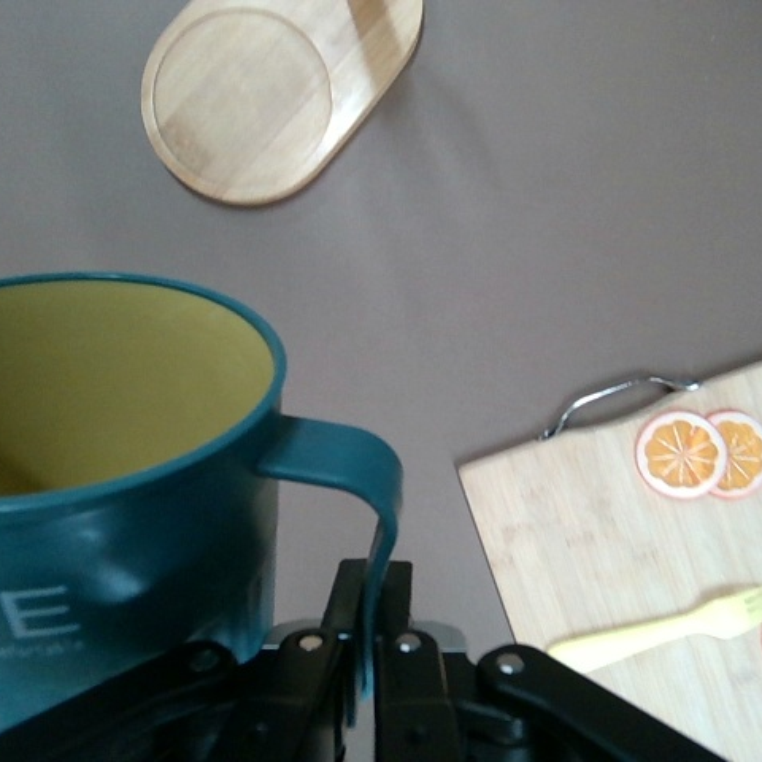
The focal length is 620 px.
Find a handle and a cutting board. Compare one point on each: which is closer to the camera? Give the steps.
Handle: pixel (318, 453), depth ~ 11.4 cm
Cutting board: pixel (257, 88), depth ~ 41.1 cm
Compare the depths: 11.4 < 41.1
Closer to the camera: handle
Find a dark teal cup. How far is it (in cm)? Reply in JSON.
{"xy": [99, 443], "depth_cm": 15.7}
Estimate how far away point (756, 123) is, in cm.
42.2
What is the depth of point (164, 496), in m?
0.096
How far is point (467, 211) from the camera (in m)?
0.425
